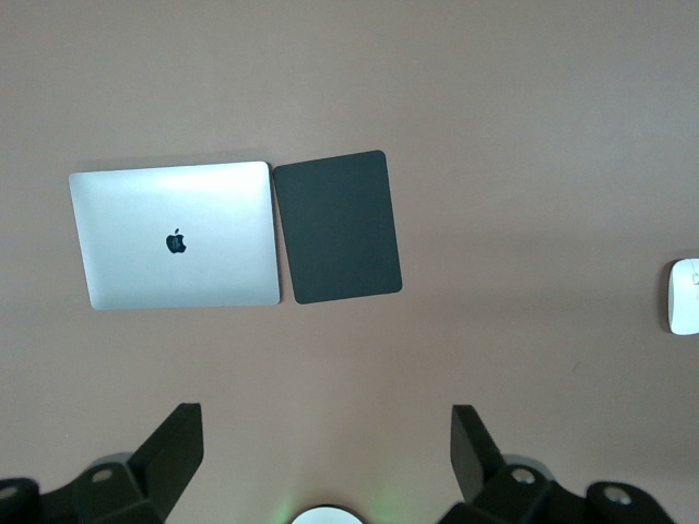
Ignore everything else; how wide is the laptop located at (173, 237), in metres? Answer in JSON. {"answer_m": 0.211}
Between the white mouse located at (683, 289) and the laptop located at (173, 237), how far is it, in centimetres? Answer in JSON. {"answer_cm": 73.9}
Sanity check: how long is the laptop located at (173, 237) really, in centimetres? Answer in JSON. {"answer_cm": 30.6}
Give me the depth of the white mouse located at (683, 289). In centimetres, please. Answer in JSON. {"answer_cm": 59.0}
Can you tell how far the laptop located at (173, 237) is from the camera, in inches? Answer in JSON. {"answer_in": 24.8}
